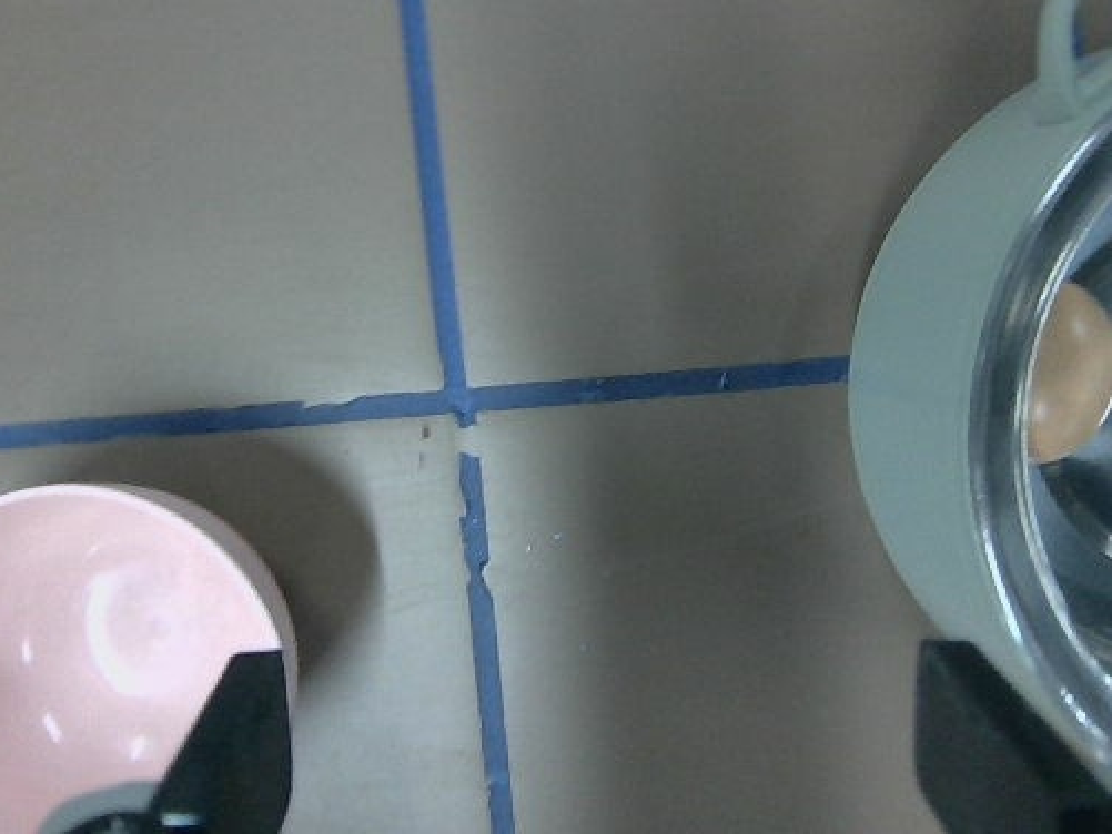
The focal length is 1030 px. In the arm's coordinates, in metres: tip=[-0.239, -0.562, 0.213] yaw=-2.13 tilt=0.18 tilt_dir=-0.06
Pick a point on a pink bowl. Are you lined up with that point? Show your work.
Pink bowl: at (61, 628)
Going straight down, the gripper lands at: (608, 482)
Offset right in the picture ≈ -0.217 m
Offset up in the picture ≈ -0.055 m
Picture right, in the arm's axes = (cos(yaw), sin(yaw)) = (cos(-2.13), sin(-2.13)) = (-0.531, -0.848)
Picture up, in the arm's axes = (-sin(yaw), cos(yaw)) = (0.848, -0.531)
Move = offset right × picture right + offset up × picture up = -0.217 × (-0.531, -0.848) + (-0.055) × (0.848, -0.531) = (0.069, 0.213) m
New position = tip + move = (-0.239, -0.562) + (0.069, 0.213) = (-0.170, -0.349) m
Distance to move = √(0.069² + 0.213²) = 0.224 m
Lined up (within 0.02 m)? 0.224 ≥ 0.02, so no
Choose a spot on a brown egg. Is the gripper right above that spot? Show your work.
Brown egg: at (1077, 351)
Going straight down, the gripper lands at: (608, 482)
Offset right in the picture ≈ 0.145 m
Offset up in the picture ≈ 0.048 m
Picture right, in the arm's axes = (cos(yaw), sin(yaw)) = (cos(-2.13), sin(-2.13)) = (-0.531, -0.848)
Picture up, in the arm's axes = (-sin(yaw), cos(yaw)) = (0.848, -0.531)
Move = offset right × picture right + offset up × picture up = 0.145 × (-0.531, -0.848) + 0.048 × (0.848, -0.531) = (-0.036, -0.148) m
New position = tip + move = (-0.239, -0.562) + (-0.036, -0.148) = (-0.275, -0.710) m
Distance to move = √((-0.036)² + (-0.148)²) = 0.152 m
Lined up (within 0.02 m)? 0.152 ≥ 0.02, so no
